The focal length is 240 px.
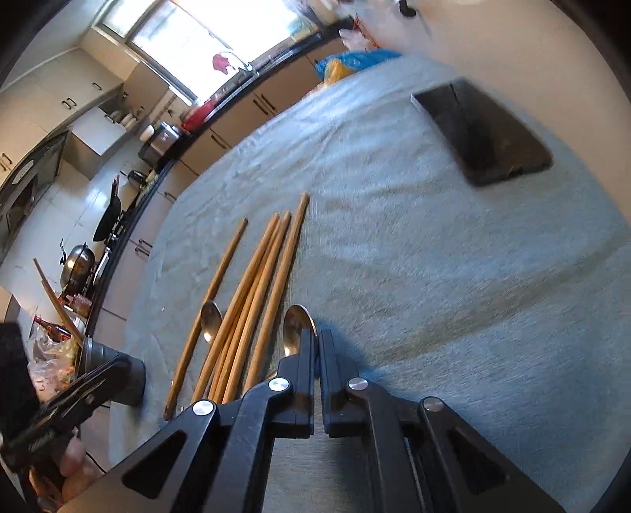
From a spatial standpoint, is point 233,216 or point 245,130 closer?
point 233,216

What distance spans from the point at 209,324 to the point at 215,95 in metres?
2.124

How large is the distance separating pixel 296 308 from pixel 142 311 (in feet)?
1.207

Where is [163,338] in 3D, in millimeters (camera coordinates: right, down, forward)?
(-190, 84, 261)

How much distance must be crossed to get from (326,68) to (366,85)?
0.477 metres

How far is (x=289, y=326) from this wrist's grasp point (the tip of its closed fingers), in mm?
20

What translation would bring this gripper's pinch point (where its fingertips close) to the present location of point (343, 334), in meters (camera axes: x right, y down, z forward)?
(0.017, -0.001, 0.004)

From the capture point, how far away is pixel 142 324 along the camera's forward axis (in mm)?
330

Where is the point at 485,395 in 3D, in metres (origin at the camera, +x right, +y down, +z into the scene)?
(0.076, 0.053, 0.074)

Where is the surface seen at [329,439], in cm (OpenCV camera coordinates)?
(1.0, 8.7, 10.5)

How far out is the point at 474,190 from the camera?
12.4 cm

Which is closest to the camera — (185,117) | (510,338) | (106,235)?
(510,338)

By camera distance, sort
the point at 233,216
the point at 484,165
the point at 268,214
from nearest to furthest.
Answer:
1. the point at 484,165
2. the point at 268,214
3. the point at 233,216

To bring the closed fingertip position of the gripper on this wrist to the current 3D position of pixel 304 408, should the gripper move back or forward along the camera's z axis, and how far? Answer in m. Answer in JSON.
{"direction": "back", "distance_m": 0.060}

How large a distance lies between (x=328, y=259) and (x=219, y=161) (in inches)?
19.02

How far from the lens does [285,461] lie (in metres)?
0.108

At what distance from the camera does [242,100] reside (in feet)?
3.622

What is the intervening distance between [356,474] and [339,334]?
0.081 meters

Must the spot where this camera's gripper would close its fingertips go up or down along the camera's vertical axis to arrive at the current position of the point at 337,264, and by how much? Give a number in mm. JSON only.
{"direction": "up", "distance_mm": 42}

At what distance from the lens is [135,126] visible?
1.407 meters

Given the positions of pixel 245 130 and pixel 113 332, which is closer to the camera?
pixel 113 332

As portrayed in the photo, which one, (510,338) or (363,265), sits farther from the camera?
(363,265)

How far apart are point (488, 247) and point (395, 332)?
69mm

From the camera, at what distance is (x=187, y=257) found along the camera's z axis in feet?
1.070

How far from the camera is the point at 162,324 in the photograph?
278 millimetres

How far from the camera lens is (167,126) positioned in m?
1.240

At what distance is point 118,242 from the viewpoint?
0.952 m
